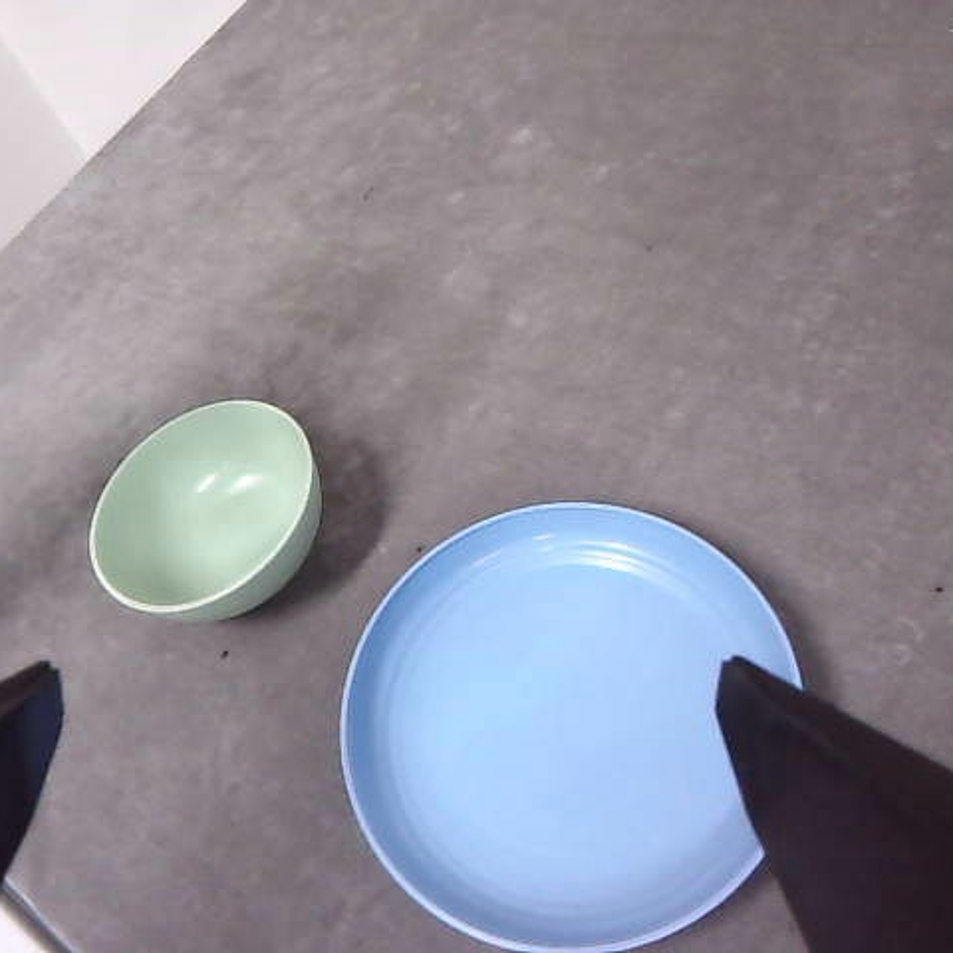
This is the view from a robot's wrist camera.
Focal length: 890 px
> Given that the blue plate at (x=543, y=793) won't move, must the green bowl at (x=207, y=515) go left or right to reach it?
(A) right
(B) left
A
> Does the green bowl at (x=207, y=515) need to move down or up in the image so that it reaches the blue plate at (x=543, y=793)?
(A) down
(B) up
A
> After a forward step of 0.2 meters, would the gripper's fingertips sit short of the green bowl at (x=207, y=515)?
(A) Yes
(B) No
A
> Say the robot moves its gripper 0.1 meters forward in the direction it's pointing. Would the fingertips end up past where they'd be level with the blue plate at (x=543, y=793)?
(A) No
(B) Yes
A
